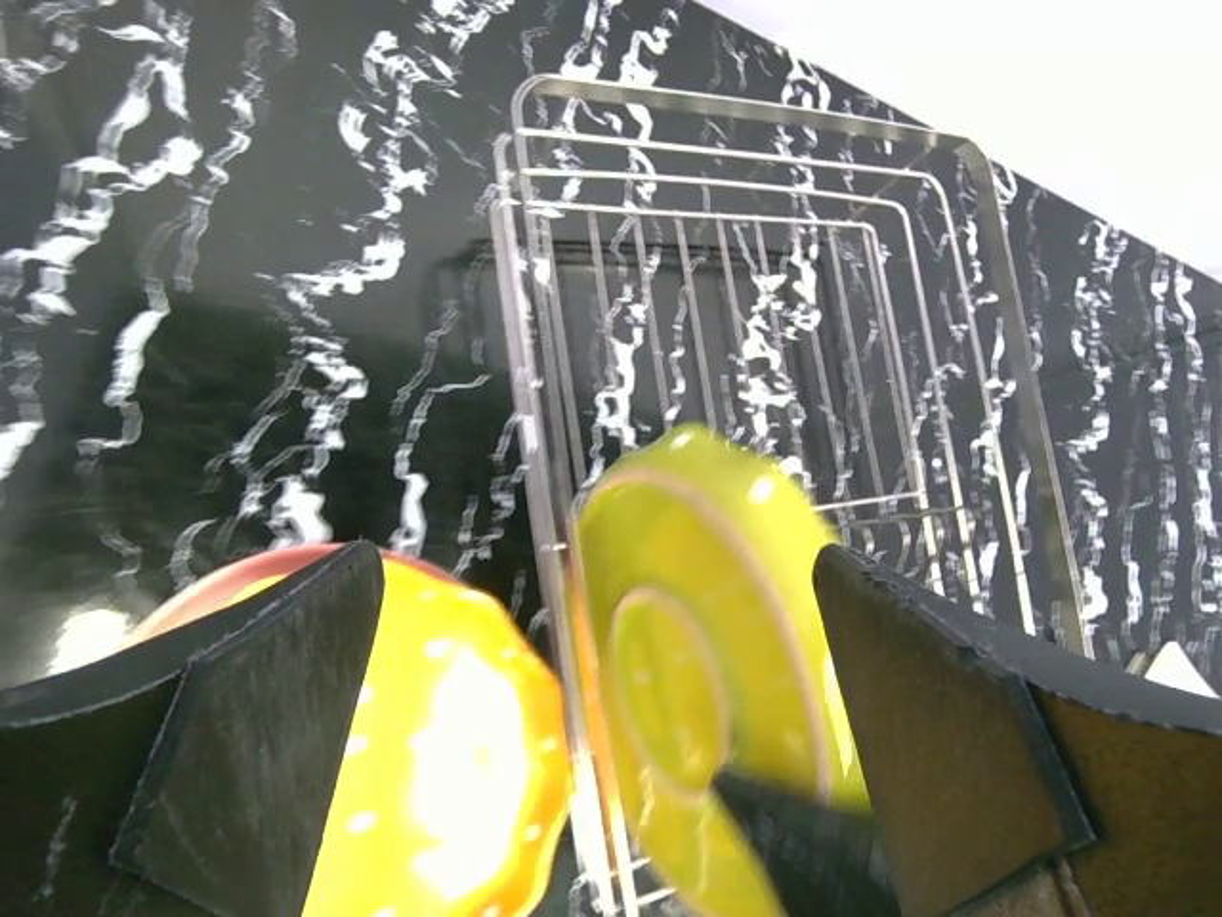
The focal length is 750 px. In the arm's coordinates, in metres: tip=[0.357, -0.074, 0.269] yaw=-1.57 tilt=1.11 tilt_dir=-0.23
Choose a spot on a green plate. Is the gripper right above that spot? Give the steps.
Green plate: at (707, 631)
Where the gripper would land: (417, 587)
Error right in the image: about 0.072 m
Error up in the image: about -0.016 m
Image right, in the arm's axes = (cos(yaw), sin(yaw)) = (cos(-1.57), sin(-1.57)) = (0.001, -1.000)
Image up, in the arm's axes = (-sin(yaw), cos(yaw)) = (1.000, 0.001)
Move = error right * image right + error up * image up = 0.072 * (0.001, -1.000) + (-0.016) * (1.000, 0.001) = (-0.016, -0.072) m
Goal = tip + move = (0.357, -0.074) + (-0.016, -0.072) = (0.341, -0.146) m
Length of the move = sqrt((-0.016)^2 + (-0.072)^2) = 0.074 m
Lined up (within 0.02 m)? 0.074 >= 0.02, so no
